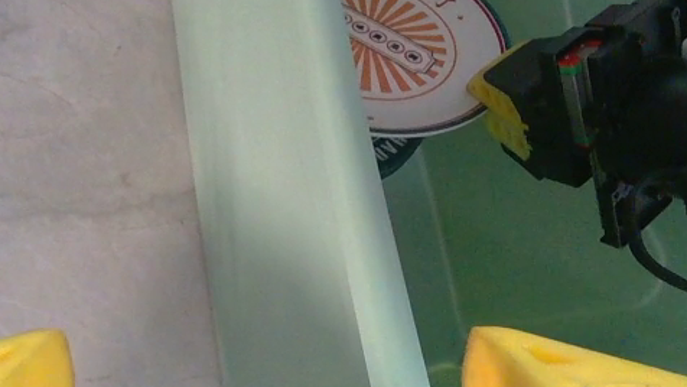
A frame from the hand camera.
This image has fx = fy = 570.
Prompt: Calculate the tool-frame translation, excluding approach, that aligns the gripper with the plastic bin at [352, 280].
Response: right by 2.7 centimetres, down by 4.3 centimetres

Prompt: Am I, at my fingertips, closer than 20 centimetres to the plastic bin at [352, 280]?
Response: yep

